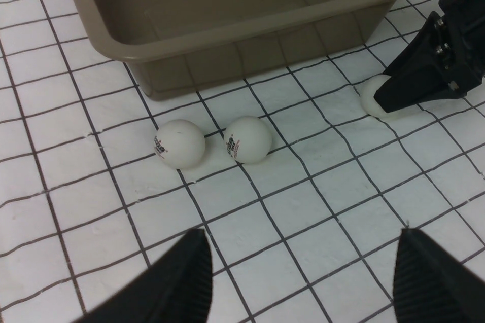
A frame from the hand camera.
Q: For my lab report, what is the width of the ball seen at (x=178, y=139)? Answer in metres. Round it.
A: 0.04 m
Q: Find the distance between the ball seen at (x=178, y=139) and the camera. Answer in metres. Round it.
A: 0.36 m
